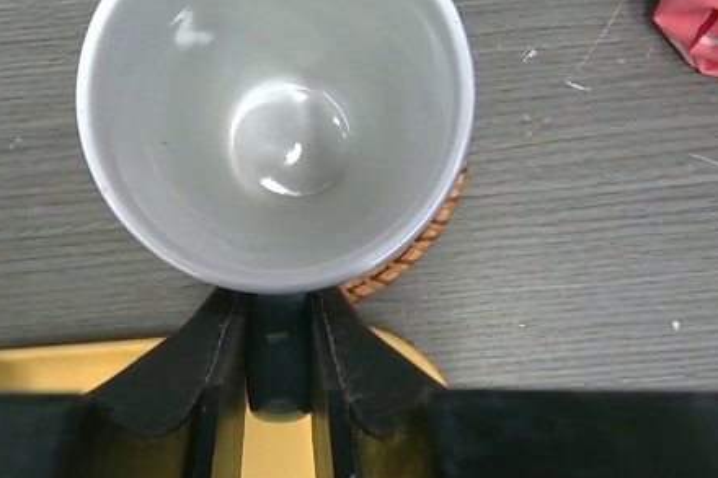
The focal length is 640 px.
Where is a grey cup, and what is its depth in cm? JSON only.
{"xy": [278, 93], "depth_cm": 15.3}
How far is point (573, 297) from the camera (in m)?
0.198
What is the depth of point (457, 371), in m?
0.198
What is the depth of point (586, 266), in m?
0.199
